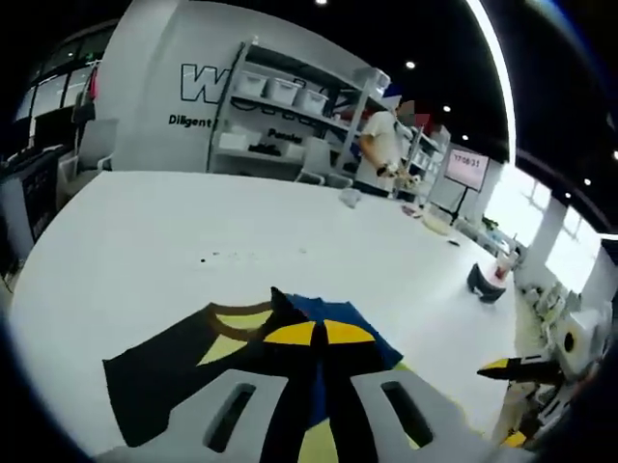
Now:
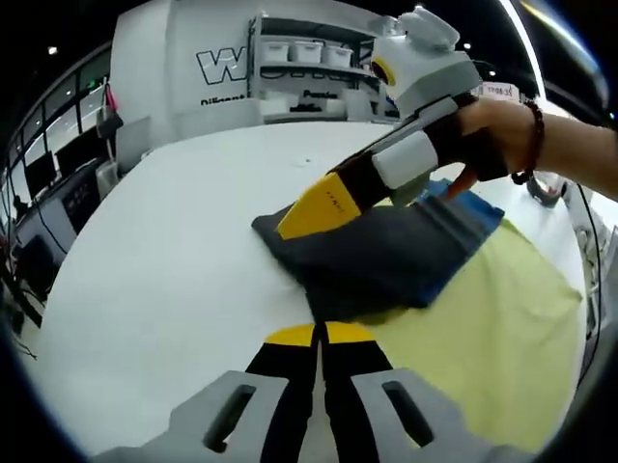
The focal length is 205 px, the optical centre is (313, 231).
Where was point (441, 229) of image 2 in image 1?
hidden
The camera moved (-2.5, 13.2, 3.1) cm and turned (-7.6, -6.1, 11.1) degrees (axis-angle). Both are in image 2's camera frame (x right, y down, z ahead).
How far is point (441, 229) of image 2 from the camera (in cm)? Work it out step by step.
In image 1: hidden, so can't triangulate
Depth ≈ 20.6 cm
